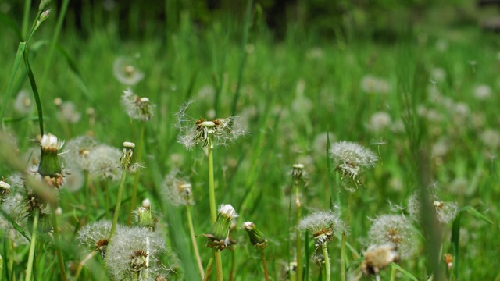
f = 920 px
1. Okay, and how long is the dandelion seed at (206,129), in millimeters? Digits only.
45
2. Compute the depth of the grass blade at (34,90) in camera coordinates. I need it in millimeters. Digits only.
623
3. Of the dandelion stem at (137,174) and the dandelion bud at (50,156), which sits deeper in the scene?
dandelion stem
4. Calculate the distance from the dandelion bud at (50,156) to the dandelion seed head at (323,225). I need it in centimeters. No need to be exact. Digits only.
18
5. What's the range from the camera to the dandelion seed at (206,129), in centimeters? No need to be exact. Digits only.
58
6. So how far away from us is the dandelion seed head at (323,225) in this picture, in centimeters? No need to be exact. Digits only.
62
